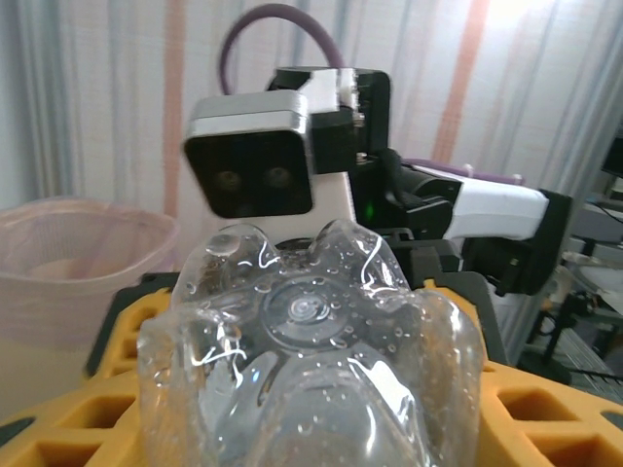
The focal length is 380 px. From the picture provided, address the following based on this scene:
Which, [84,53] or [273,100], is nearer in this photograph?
[273,100]

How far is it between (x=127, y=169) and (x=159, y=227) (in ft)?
0.836

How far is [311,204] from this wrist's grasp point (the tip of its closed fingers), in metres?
0.065

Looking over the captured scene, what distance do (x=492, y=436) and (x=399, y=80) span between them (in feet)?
2.337

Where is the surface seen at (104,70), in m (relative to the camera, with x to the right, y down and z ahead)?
(-0.388, -0.307, 0.719)

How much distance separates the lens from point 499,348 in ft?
0.397

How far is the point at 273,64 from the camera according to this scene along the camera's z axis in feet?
2.278

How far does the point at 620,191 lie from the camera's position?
0.751 m

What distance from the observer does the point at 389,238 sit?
17.0 centimetres

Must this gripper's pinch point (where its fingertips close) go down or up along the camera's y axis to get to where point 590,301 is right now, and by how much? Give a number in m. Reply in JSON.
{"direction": "down", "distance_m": 0.121}

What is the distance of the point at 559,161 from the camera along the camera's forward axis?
706 millimetres

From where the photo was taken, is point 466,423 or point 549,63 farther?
point 549,63

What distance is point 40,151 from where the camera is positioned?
2.537ft

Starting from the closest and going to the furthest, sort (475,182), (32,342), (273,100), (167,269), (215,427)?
(215,427), (273,100), (475,182), (32,342), (167,269)

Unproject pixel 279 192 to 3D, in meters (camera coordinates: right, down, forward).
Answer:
(-0.010, -0.014, 0.136)

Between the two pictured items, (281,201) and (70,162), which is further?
(70,162)

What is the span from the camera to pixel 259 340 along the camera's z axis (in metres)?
0.067

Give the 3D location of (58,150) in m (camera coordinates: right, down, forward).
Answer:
(-0.516, -0.167, 0.779)

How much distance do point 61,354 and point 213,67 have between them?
53.3cm

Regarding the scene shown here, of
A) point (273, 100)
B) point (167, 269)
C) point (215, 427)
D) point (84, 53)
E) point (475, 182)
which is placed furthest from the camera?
point (84, 53)

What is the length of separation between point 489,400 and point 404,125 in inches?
27.52

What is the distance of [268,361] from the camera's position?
0.209 ft

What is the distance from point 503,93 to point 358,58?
0.269m

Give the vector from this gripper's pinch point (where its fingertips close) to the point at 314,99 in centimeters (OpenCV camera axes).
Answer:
(0.2, -8.0, 3.9)

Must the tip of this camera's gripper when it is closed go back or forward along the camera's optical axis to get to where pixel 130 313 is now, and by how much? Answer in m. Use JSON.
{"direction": "forward", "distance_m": 0.048}

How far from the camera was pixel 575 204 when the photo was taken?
2.408 ft
